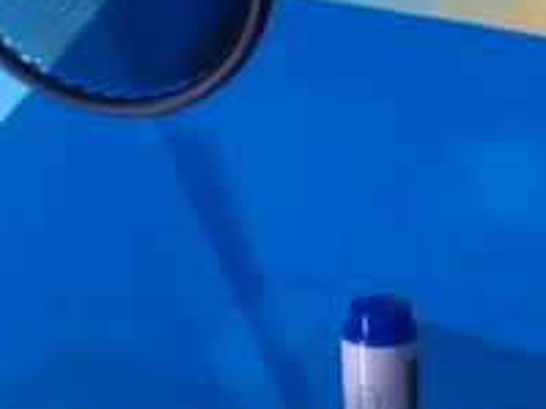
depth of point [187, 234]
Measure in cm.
47.3 centimeters
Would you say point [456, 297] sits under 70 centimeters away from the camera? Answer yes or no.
Yes
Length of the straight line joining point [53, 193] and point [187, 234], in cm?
5.4 centimeters
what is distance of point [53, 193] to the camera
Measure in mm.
481 millimeters
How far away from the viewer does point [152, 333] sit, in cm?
50.3 centimeters
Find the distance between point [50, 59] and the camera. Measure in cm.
34.9 centimeters
